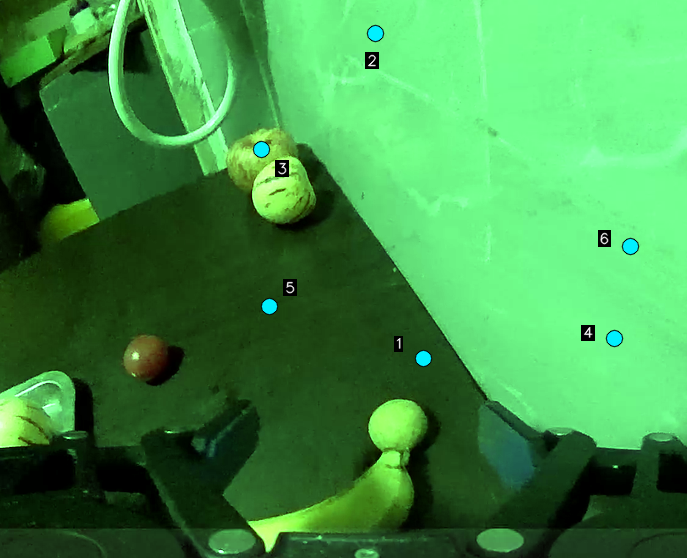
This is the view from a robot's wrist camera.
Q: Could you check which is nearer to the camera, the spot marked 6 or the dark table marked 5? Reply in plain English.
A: Looking at the spot marked 6 and the dark table marked 5, what sits nearer the lens is the spot marked 6.
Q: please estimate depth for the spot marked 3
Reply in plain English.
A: The spot marked 3 has a depth from the camera of 38.8 cm.
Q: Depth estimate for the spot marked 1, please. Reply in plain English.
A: In this image, the depth of the spot marked 1 is roughly 25.6 cm.
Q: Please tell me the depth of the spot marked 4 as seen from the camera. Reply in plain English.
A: From the viewpoint of this photo, the spot marked 4 is 11.3 cm away.
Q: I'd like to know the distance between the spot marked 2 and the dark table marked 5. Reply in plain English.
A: The direct distance between the spot marked 2 and the dark table marked 5 works out to 19.2 cm.
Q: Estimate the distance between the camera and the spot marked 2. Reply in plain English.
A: As far as I can tell, the spot marked 2 is 19.4 cm from the camera.
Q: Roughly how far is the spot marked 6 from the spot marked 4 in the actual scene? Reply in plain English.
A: The Euclidean distance from the spot marked 6 to the spot marked 4 measures 3.1 cm.
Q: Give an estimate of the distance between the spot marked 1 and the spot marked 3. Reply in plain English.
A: The actual distance between the spot marked 1 and the spot marked 3 is close to 23.8 cm.
